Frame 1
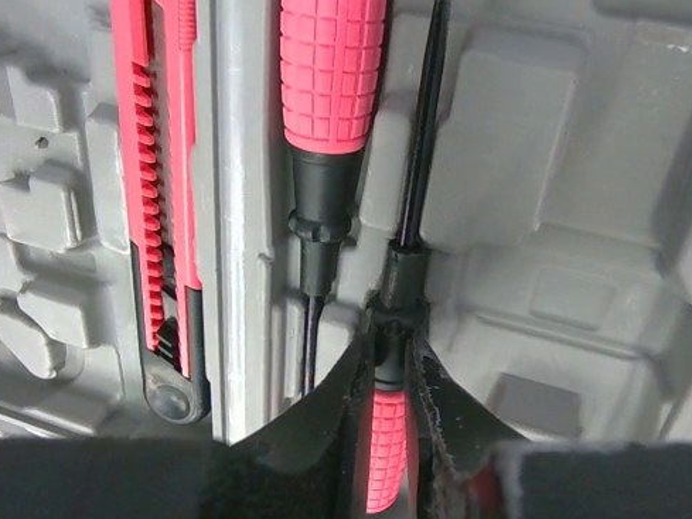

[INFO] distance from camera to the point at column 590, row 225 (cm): 13.0
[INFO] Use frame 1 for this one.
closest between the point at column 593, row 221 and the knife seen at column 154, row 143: point at column 593, row 221
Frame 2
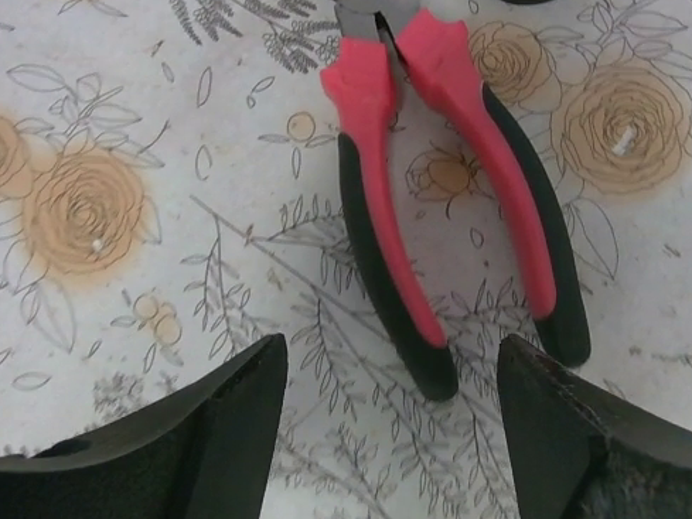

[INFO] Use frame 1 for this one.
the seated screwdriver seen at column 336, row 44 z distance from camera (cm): 11.9
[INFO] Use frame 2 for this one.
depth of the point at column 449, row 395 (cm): 15.6
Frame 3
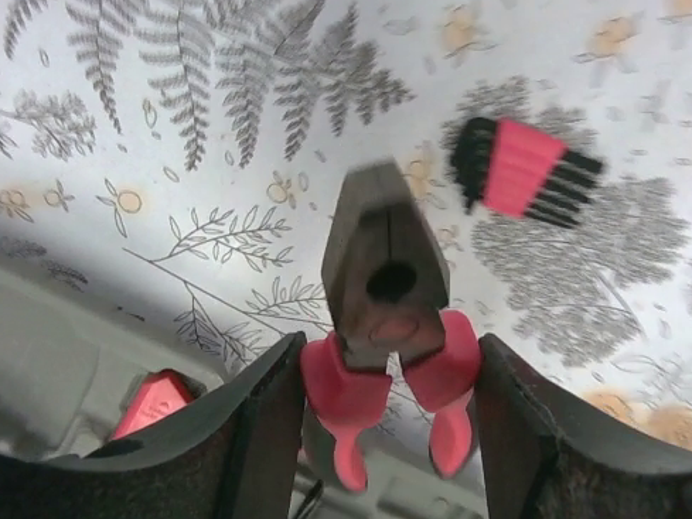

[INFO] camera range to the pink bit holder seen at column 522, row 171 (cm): 21.5
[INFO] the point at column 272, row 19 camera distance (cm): 20.8
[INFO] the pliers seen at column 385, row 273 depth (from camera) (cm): 10.7
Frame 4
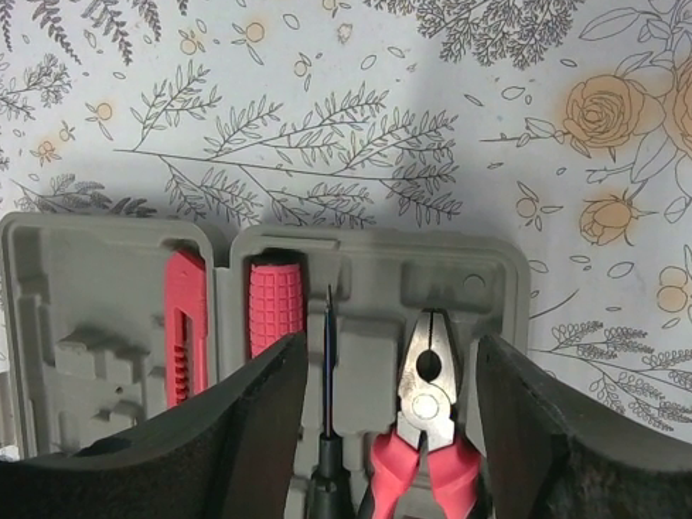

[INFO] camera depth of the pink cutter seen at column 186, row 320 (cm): 26.2
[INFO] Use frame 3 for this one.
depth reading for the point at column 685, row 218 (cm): 23.0
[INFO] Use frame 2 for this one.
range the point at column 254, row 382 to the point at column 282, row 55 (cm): 11.0
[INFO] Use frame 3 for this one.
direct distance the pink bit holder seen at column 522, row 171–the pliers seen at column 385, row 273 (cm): 13.0
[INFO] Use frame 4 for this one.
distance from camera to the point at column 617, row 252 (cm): 20.1
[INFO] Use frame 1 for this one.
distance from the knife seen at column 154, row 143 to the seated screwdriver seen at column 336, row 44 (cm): 6.8
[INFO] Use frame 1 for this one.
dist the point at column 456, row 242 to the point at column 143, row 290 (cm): 10.1
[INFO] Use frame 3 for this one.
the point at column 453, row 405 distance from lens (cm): 14.1
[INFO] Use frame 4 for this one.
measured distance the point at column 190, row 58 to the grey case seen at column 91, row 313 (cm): 13.6
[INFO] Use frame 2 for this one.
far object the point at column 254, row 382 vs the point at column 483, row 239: point at column 483, row 239
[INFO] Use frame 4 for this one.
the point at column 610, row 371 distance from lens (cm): 20.7
